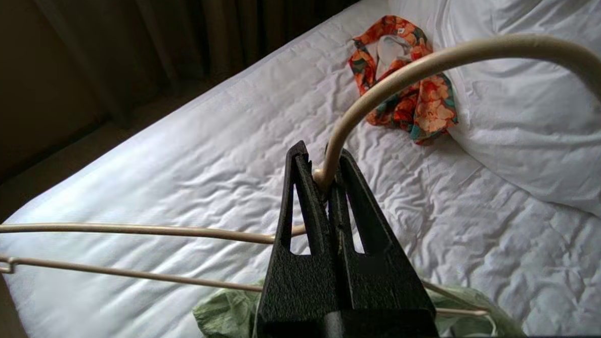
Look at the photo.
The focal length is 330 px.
estimated depth of the spot at pixel (490, 3) (inches): 29.7
estimated depth of the spot at pixel (43, 185) (inches): 61.3
estimated depth of the spot at pixel (510, 5) (inches): 28.6
estimated depth of the spot at pixel (537, 314) (inches): 26.9
estimated depth of the spot at pixel (99, 23) (inches): 57.0
estimated depth of the spot at pixel (229, 198) (inches): 31.2
straight-line distance the spot at pixel (229, 198) to the spot at pixel (43, 185) (inches): 52.4
